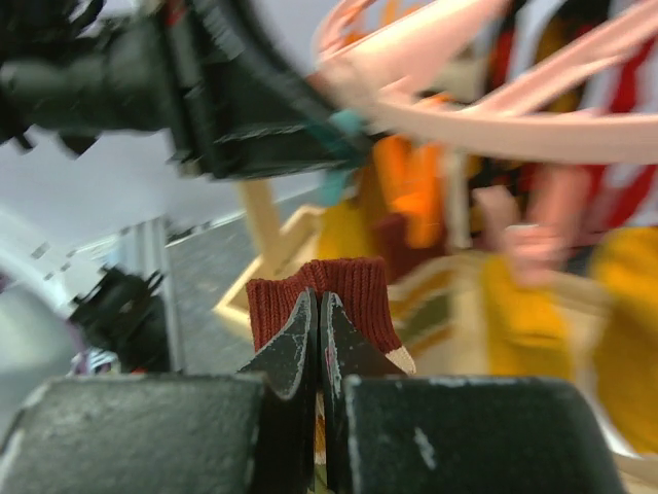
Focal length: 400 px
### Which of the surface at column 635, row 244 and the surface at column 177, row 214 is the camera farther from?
the surface at column 177, row 214

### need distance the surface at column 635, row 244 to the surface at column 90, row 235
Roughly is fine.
around 84 centimeters

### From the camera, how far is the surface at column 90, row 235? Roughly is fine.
around 77 centimeters

